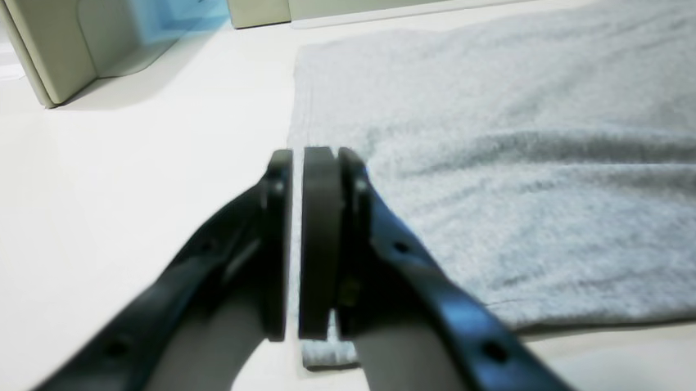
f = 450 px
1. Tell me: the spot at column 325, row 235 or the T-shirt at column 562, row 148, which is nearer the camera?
the spot at column 325, row 235
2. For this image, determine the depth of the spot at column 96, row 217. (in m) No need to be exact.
0.30 metres
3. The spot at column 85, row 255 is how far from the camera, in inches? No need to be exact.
11 inches
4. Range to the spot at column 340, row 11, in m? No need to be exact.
0.67 metres
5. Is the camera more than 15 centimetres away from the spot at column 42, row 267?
yes
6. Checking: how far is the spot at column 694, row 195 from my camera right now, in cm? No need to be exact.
26 centimetres
